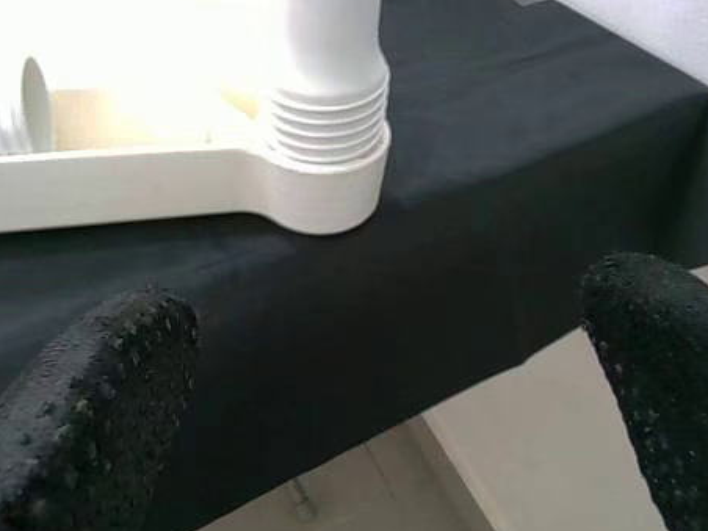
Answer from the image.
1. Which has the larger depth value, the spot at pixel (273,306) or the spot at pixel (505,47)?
spot at pixel (505,47)
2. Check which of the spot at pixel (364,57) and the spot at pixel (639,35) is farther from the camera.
spot at pixel (639,35)
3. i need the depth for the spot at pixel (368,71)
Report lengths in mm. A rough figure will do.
238
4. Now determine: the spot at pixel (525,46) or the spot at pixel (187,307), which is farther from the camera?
spot at pixel (525,46)
